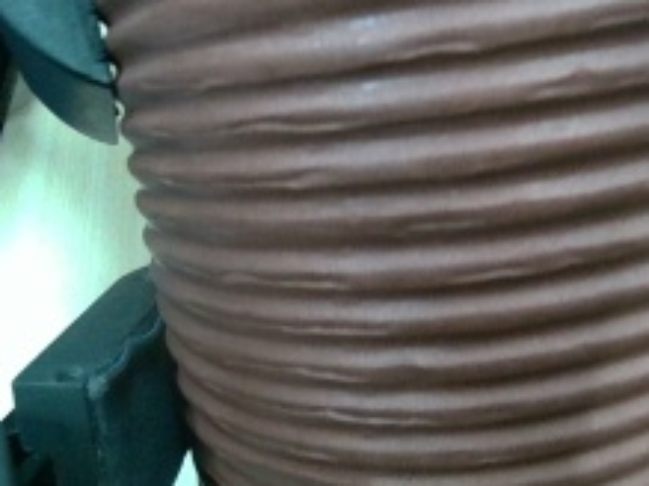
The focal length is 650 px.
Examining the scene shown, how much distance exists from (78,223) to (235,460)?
0.241 m

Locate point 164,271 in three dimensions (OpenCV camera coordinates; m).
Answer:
(-0.016, 0.003, 0.067)

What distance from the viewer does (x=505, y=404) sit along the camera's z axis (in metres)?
0.052

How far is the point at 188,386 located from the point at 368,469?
2.4 cm

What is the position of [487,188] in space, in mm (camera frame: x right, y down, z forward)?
(12, -4, 47)

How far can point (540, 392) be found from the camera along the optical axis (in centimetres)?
5.2

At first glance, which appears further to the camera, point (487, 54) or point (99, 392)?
point (99, 392)

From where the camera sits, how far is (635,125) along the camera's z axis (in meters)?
0.045

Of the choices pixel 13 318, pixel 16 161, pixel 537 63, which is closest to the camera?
pixel 537 63

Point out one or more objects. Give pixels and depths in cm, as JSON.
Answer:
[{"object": "cup", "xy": [472, 262], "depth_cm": 4.9}]

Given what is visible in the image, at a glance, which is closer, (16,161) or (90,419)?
(90,419)

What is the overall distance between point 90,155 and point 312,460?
0.285 metres

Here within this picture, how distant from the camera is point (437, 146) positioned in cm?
4.6

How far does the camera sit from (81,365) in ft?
0.220

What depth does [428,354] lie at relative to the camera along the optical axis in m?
0.052

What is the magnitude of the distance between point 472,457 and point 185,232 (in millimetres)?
33

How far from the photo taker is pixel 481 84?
0.146 feet

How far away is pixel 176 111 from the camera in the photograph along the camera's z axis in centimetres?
5.6
